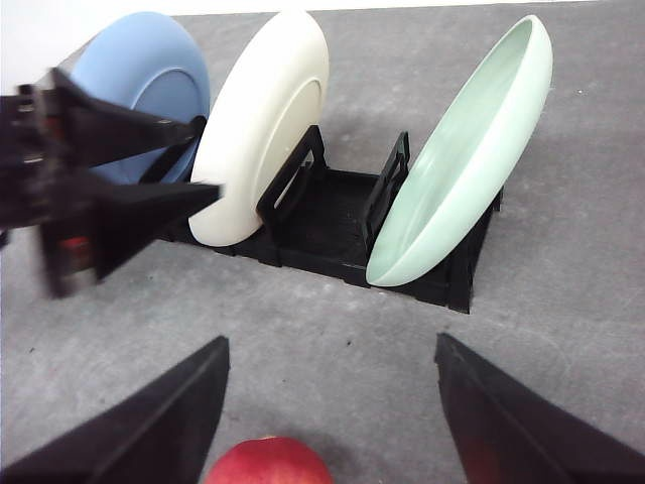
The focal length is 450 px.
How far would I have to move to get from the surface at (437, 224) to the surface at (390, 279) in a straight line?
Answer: 0.056 m
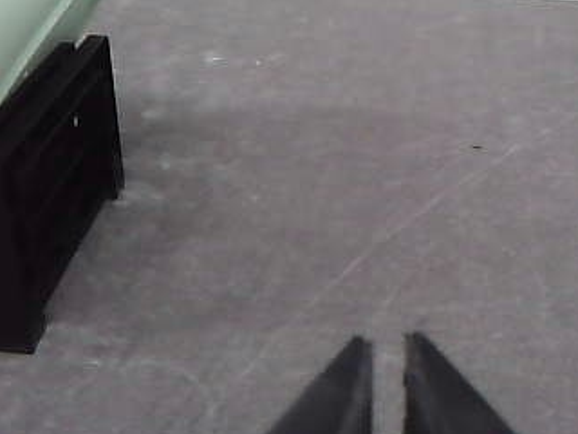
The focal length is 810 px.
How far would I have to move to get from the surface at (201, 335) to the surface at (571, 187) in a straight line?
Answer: 0.215 m
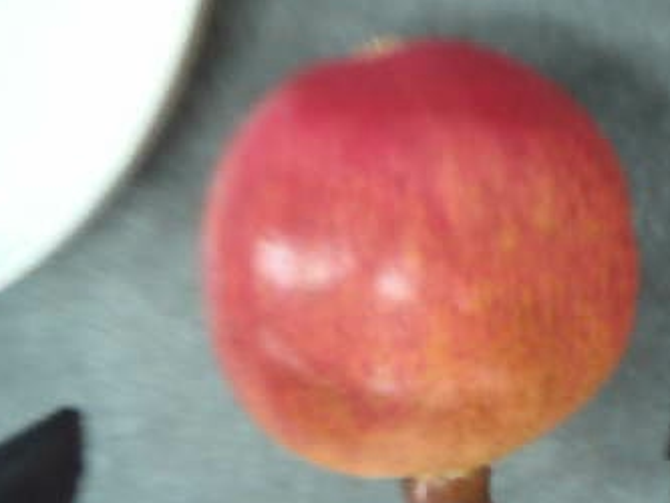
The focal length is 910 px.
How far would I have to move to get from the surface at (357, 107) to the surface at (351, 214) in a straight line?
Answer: 0.021 m
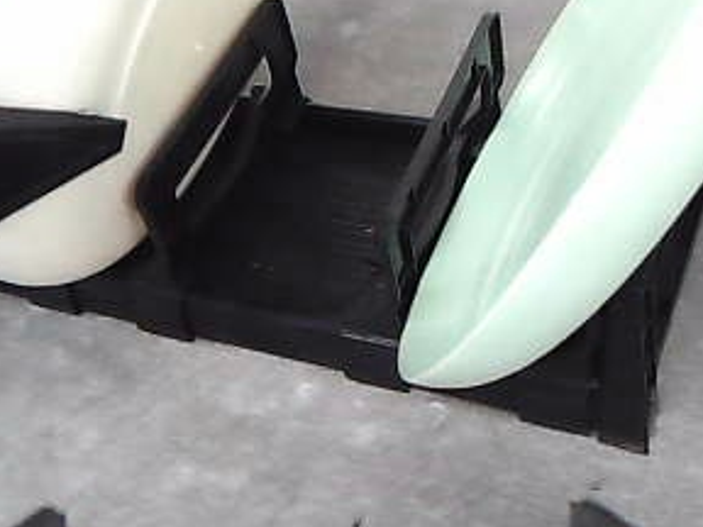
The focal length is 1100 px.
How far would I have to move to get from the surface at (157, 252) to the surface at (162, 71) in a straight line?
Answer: 0.084 m
